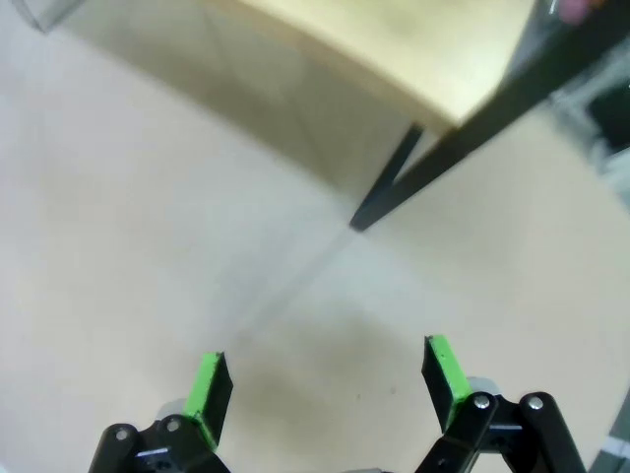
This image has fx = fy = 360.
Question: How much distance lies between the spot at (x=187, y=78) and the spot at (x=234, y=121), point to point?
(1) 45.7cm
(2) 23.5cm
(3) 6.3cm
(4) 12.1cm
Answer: (3)

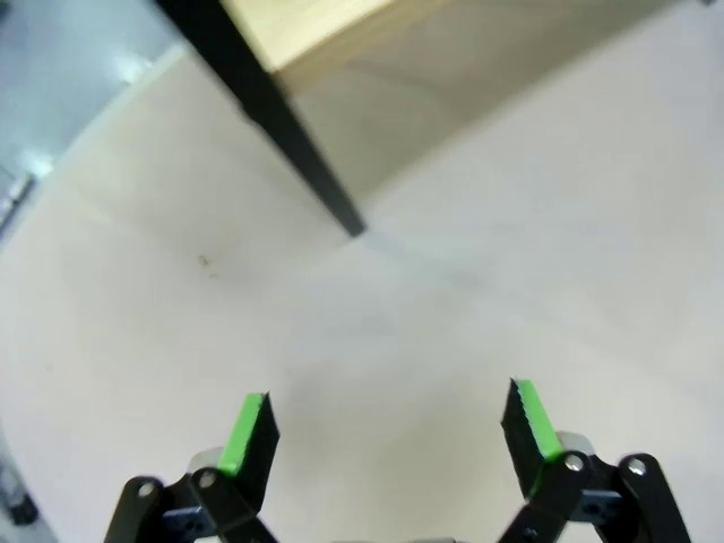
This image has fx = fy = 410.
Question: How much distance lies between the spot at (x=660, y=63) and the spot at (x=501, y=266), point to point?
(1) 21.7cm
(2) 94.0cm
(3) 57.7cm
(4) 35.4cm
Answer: (1)

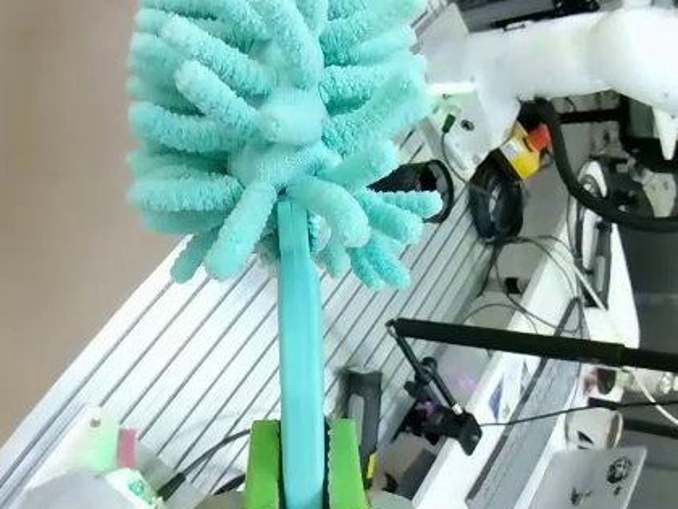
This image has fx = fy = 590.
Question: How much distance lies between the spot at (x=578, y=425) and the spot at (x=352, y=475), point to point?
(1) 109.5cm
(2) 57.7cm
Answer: (1)

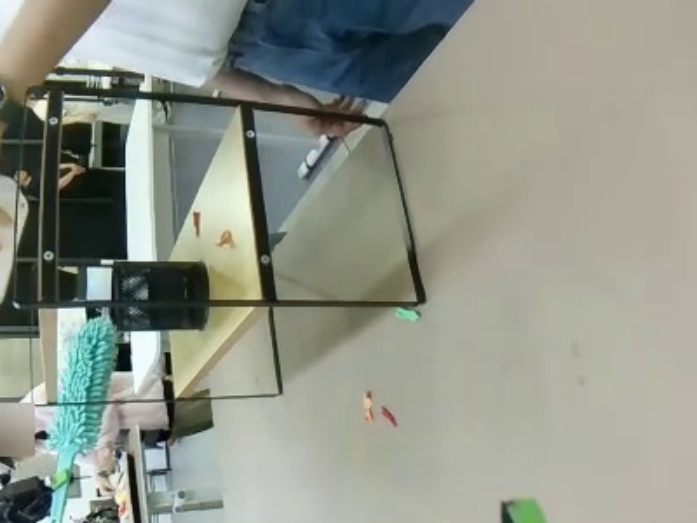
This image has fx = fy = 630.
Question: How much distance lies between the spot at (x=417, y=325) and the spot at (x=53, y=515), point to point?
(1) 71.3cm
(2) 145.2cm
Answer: (1)

